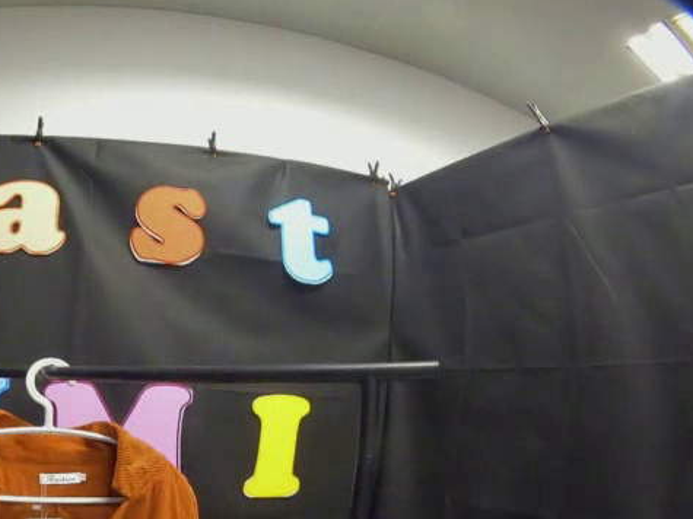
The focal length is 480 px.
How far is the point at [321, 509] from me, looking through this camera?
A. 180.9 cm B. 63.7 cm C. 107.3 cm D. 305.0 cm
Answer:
C
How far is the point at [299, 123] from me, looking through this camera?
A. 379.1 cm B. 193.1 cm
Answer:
B
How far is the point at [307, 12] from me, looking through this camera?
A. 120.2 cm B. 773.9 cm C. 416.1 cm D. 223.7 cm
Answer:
D
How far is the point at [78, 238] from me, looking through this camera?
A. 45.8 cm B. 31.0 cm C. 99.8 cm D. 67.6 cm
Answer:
C
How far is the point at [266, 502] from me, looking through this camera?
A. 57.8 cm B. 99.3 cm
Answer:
B
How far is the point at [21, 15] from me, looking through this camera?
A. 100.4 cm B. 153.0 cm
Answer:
B
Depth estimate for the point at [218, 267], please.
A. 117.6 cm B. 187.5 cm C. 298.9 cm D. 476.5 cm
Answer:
A
